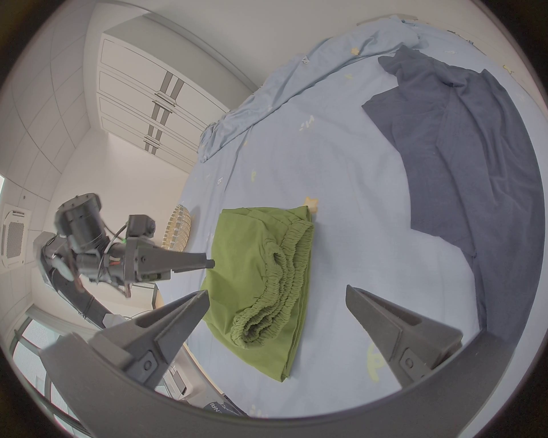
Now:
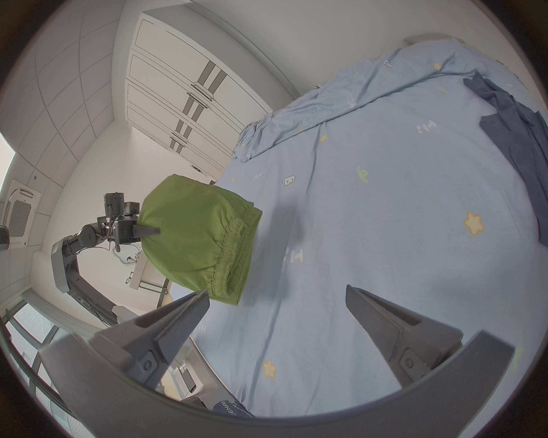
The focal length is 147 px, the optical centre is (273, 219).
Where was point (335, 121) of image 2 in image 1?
[258, 125]
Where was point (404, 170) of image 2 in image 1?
[274, 168]
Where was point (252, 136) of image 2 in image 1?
[209, 137]
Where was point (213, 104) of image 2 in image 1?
[177, 108]
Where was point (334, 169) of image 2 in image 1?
[241, 171]
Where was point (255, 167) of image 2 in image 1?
[208, 168]
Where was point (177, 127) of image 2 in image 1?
[149, 131]
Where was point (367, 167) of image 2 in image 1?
[256, 168]
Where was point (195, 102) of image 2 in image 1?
[161, 108]
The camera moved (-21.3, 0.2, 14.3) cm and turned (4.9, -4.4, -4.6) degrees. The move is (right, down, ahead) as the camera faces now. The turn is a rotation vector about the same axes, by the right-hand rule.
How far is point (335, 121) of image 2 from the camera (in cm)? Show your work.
Same point in image 1: (258, 125)
Lens distortion: too large to triangulate
Estimated depth ≈ 44.7 cm
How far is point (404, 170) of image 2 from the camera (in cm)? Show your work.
Same point in image 1: (274, 168)
Lens distortion: too large to triangulate
Estimated depth ≈ 21.8 cm
